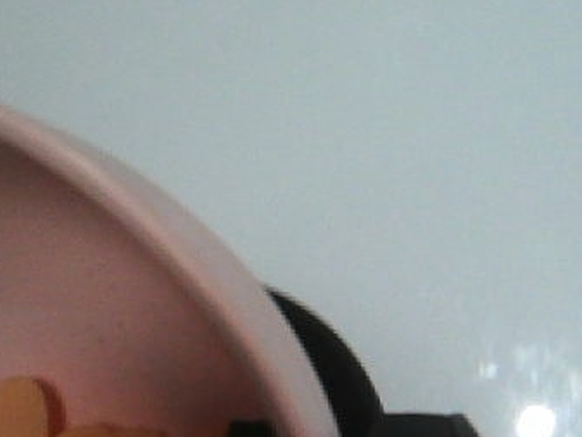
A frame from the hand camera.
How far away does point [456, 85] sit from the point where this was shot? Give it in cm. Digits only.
53.2
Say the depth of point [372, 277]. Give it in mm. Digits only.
437
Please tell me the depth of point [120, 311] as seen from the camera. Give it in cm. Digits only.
14.9
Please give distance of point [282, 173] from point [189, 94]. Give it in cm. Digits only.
9.9
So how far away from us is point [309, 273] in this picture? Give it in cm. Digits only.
44.4
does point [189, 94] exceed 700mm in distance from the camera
no
